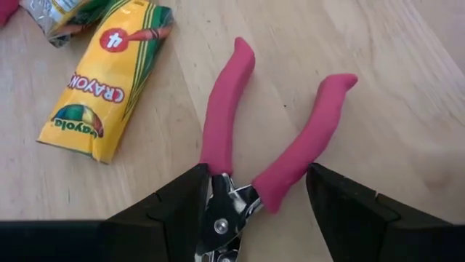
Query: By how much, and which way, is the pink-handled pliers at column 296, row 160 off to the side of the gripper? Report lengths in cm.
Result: right 1.3 centimeters
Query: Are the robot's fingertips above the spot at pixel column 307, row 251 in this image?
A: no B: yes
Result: B
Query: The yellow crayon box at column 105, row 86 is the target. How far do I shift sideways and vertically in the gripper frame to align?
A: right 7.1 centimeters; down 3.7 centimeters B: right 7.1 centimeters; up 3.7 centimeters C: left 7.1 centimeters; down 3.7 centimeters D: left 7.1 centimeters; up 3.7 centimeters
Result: D
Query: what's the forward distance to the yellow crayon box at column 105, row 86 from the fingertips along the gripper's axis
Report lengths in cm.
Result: 1.4 centimeters
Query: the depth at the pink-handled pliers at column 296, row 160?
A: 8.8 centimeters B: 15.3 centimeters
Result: A
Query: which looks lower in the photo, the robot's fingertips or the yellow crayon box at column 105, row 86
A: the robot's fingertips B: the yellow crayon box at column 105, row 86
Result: A
